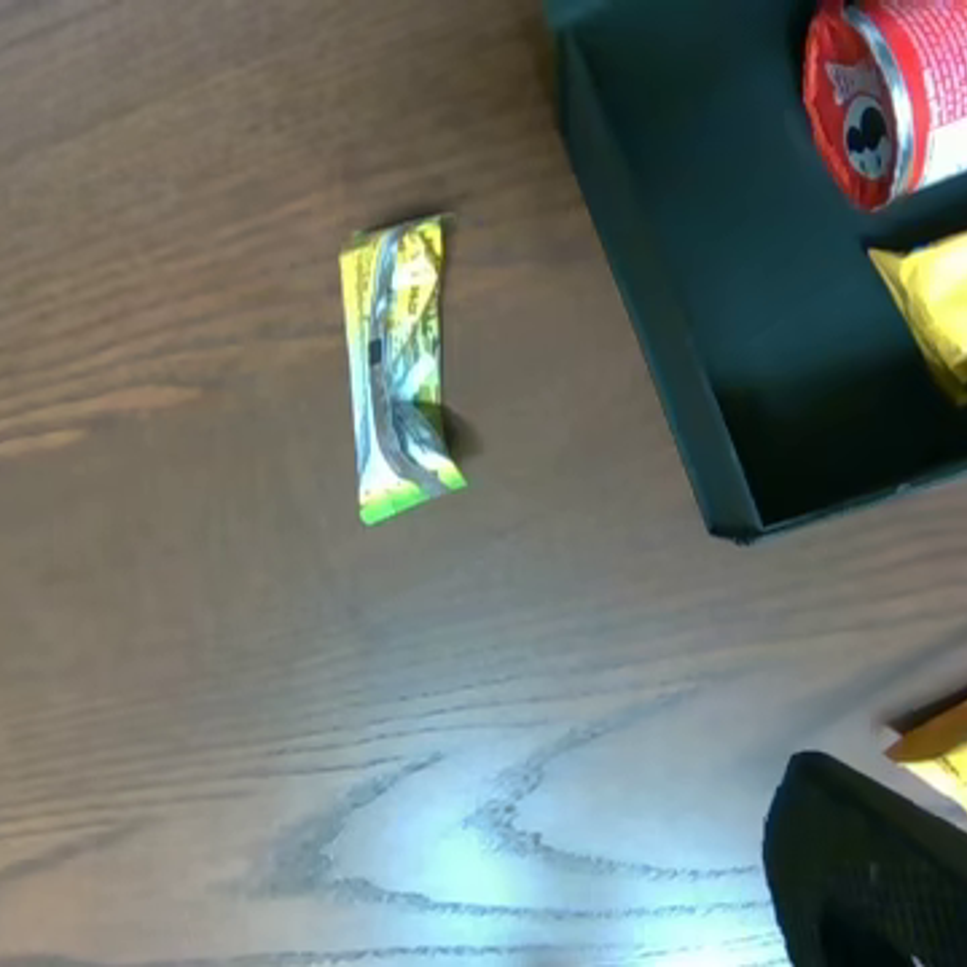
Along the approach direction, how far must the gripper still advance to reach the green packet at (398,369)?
26.4 centimeters forward.

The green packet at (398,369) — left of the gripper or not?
No

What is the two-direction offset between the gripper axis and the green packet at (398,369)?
1.5 centimeters right, 4.1 centimeters down.

